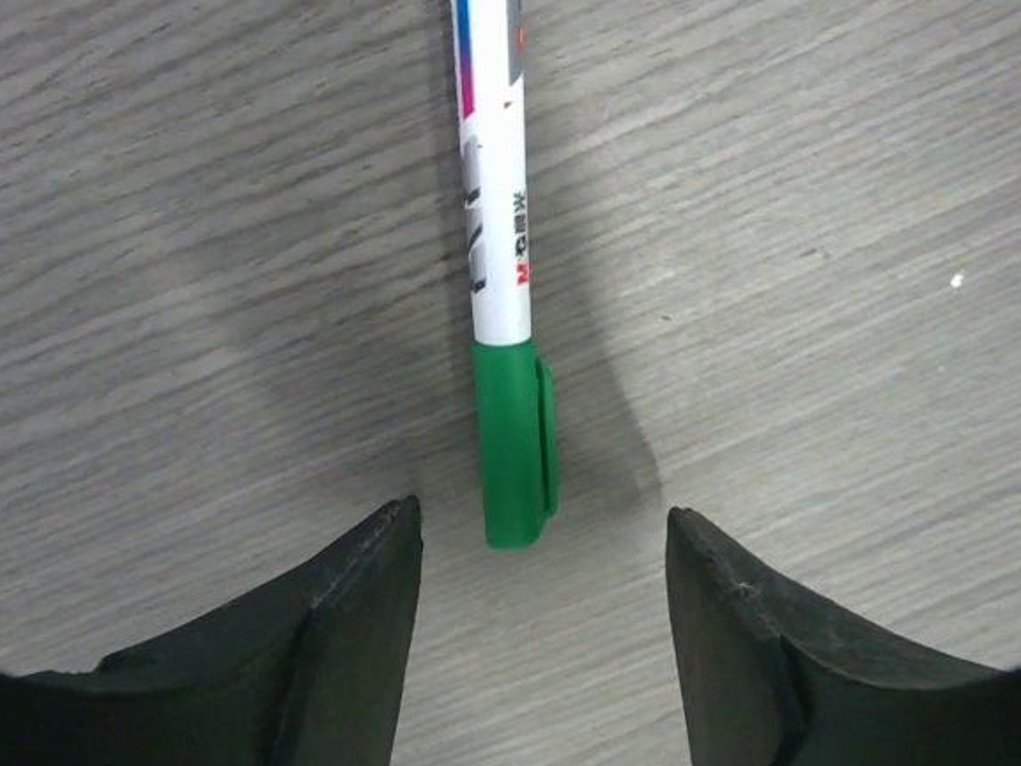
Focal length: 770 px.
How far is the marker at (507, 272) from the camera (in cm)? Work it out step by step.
True size: about 1.0 cm
Endpoints: (469, 275), (529, 271)
Size in pixels = sqrt((529 - 469)^2 + (275 - 271)^2) = 60 px
Depth = focal length * true size / size in pixels = 770 * 1.0 / 60 = 12.8 cm
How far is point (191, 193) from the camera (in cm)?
12.4
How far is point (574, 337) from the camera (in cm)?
14.3
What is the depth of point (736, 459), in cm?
16.0
